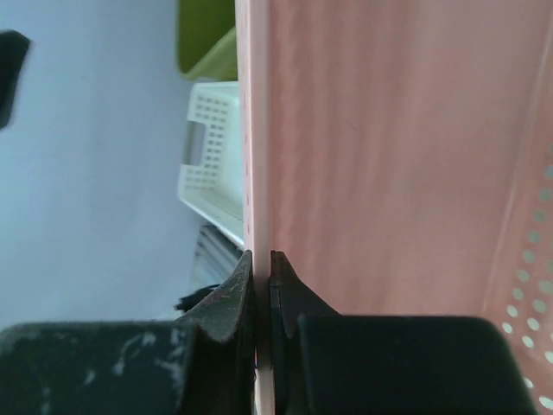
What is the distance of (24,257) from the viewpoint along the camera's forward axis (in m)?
0.636

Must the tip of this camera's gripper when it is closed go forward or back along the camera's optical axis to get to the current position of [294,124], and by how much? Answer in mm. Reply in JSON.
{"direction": "forward", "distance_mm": 44}

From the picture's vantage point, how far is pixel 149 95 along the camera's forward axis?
66.1 centimetres

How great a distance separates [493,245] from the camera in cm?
24.4

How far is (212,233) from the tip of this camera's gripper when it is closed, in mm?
644

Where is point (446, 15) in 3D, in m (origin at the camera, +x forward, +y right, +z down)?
(0.192, 0.097, -0.112)

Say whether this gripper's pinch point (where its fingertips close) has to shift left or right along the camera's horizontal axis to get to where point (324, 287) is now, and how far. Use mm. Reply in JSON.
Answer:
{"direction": "right", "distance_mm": 36}

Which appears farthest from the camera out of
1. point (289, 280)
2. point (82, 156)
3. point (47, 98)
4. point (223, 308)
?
point (82, 156)

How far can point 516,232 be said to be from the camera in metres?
0.236

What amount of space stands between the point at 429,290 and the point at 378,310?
0.131 feet

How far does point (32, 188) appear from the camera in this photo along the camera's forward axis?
0.604 metres

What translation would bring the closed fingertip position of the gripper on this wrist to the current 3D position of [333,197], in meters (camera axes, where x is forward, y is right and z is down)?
(0.062, 0.039, -0.028)

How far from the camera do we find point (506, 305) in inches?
9.65

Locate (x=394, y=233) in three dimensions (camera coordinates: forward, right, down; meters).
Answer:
(0.226, 0.079, 0.015)

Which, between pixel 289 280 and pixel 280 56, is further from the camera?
pixel 280 56

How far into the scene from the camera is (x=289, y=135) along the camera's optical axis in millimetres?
194

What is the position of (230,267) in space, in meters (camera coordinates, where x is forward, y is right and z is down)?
(0.699, -0.095, 0.118)

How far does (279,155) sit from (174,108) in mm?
571

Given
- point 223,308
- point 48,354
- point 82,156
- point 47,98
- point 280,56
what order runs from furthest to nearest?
1. point 82,156
2. point 47,98
3. point 280,56
4. point 223,308
5. point 48,354

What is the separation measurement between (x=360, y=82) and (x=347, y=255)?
0.108 m

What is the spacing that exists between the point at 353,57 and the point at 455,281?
17.3 cm

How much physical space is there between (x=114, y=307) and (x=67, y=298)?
0.334 feet

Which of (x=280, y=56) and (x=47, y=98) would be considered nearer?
(x=280, y=56)

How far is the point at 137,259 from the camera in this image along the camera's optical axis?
76.6 cm

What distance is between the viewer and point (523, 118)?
21.8 centimetres

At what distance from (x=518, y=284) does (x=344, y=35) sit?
0.208 meters
